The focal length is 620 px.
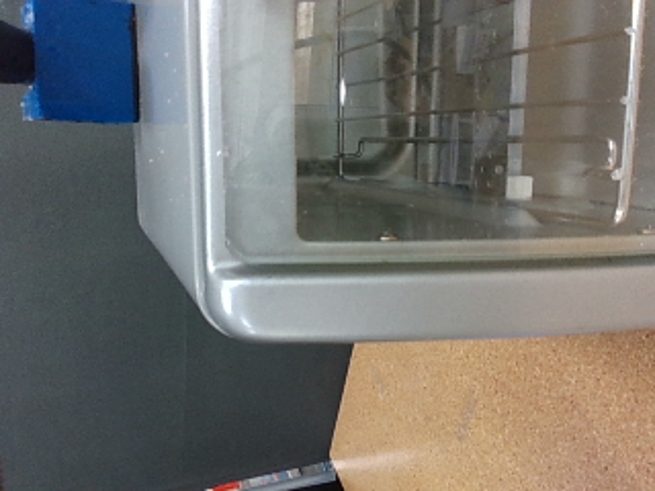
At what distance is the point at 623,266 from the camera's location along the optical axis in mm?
174

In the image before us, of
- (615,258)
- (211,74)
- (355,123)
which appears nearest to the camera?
(211,74)

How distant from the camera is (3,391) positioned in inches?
22.71

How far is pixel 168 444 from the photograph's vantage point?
0.678 m

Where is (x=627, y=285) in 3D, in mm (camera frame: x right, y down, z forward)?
(80, 11, 174)

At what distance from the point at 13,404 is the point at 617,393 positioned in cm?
51.8

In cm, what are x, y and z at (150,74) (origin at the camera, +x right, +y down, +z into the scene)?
(-6.9, -6.2, 23.0)

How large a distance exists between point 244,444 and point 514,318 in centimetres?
61.2

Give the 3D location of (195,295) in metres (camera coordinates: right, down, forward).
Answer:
(-0.040, 0.014, 0.176)

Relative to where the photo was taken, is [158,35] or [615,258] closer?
[615,258]

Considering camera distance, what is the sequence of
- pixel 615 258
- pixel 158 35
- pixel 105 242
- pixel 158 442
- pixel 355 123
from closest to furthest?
1. pixel 615 258
2. pixel 158 35
3. pixel 355 123
4. pixel 105 242
5. pixel 158 442

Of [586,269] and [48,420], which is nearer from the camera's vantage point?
[586,269]

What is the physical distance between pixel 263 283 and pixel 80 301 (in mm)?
458

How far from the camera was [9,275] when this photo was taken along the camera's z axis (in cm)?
52.8

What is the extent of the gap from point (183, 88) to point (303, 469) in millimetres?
693

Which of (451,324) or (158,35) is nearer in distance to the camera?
(451,324)

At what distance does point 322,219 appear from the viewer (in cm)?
20.9

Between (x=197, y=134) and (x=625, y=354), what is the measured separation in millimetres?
283

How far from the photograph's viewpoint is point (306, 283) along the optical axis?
0.519ft

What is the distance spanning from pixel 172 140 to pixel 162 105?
0.022m

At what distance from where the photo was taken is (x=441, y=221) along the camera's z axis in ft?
0.673

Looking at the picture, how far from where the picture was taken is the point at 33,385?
1.920 ft

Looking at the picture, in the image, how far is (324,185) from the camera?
36.0 centimetres
